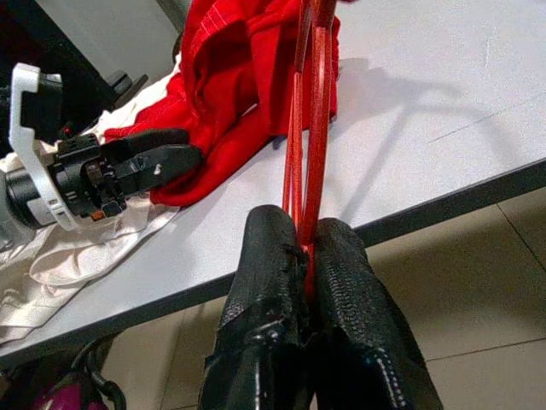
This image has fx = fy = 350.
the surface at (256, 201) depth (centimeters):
24.5
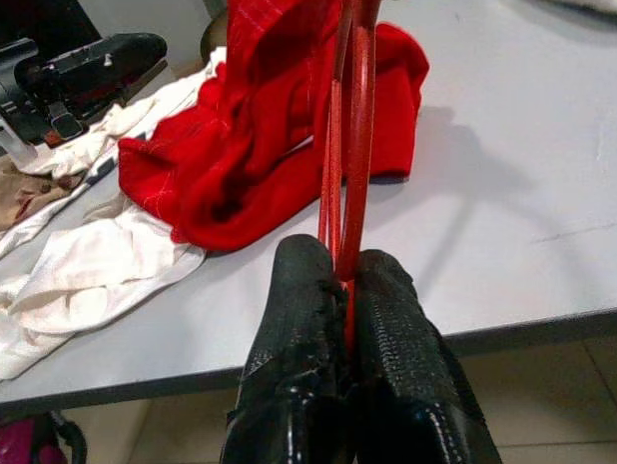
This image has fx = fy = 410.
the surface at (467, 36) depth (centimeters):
42.5
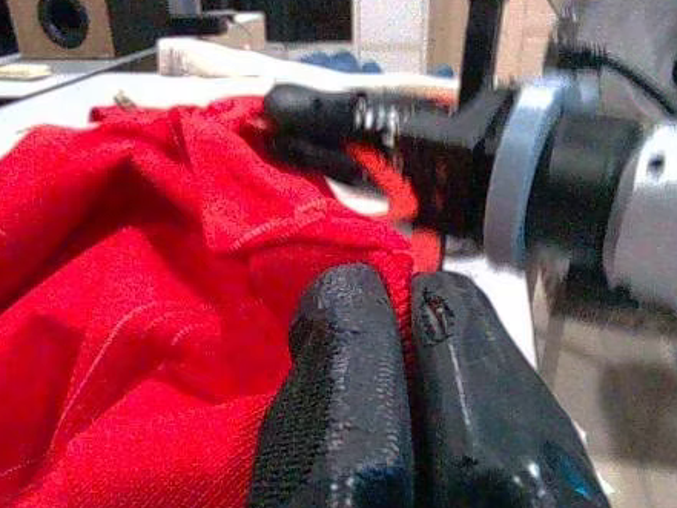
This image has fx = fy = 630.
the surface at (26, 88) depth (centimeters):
91.8
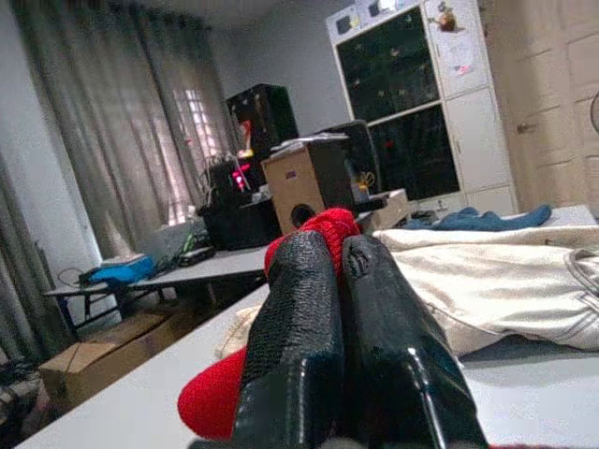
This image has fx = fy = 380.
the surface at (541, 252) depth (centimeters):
44.8
